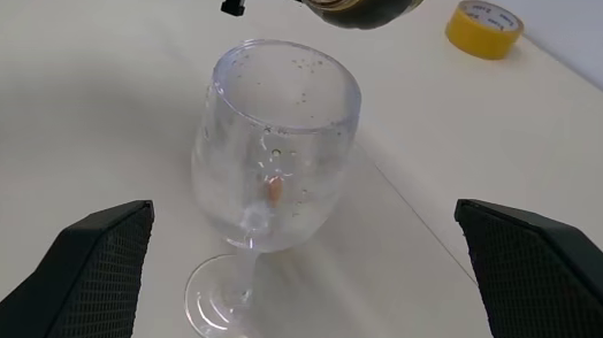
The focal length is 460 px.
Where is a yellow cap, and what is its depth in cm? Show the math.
Position in the image: (483, 28)
Opposite edges: (454, 13), (511, 45)
Size in the image = √((511 - 454)² + (45 - 13)²) = 65 px
Physical size ≈ 7.9 cm
Depth = focal length · physical size / size in the image = 460 · 7.9 / 65 = 55.9 cm
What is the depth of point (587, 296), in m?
0.064
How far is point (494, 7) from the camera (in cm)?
60.6
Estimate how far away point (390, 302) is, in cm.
31.3
